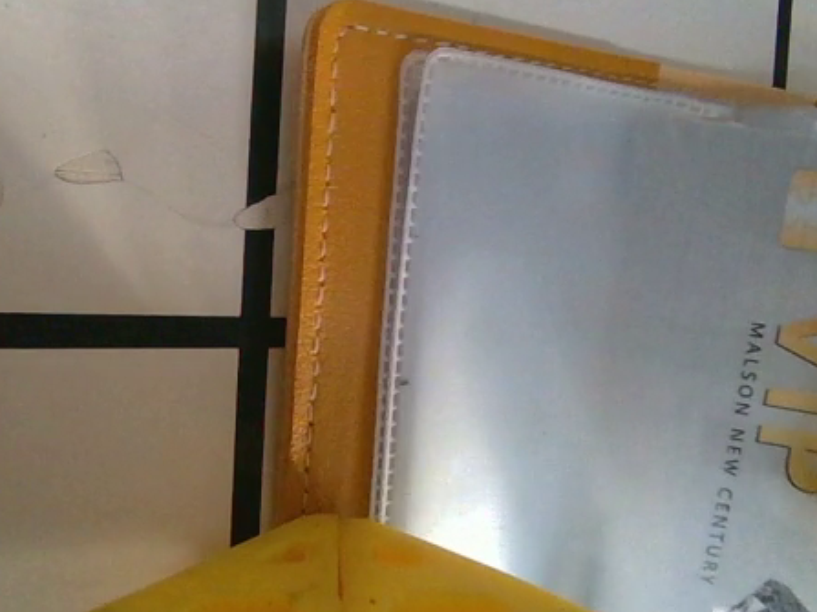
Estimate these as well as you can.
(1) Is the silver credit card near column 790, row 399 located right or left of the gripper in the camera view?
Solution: right
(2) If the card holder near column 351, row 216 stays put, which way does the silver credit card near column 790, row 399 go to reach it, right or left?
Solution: left
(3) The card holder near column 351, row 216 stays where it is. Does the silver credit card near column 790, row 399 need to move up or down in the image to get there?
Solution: up
